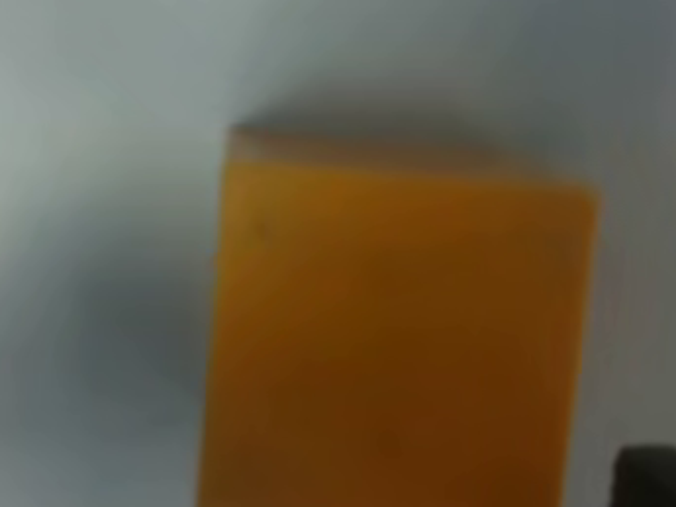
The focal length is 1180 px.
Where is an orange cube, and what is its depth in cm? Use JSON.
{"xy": [392, 345], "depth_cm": 12.8}
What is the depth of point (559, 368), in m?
0.13
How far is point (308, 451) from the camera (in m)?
0.13
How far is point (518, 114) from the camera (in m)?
0.16
